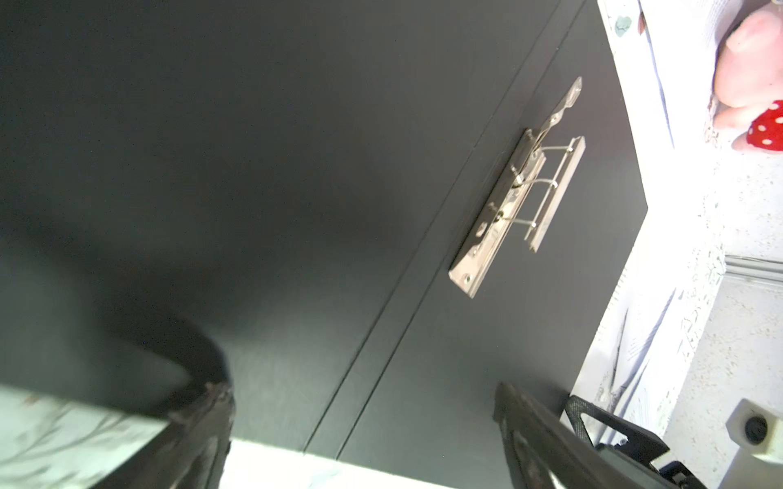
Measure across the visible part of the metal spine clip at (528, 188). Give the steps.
Real size ≈ 3.5 cm
Opposite edges: (501, 174), (558, 205)
Size in pixels = √((558 - 501)² + (205 - 174)²) = 65 px
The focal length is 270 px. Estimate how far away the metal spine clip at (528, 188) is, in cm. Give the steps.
Depth = focal length · real size / size in pixels = 270 · 3.5 / 65 = 14.5 cm
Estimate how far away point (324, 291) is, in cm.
11.4
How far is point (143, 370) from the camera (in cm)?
8.6
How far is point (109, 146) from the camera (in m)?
0.07
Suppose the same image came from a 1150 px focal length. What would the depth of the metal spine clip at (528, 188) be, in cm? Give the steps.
Depth = focal length · real size / size in pixels = 1150 · 3.5 / 65 = 61.9 cm
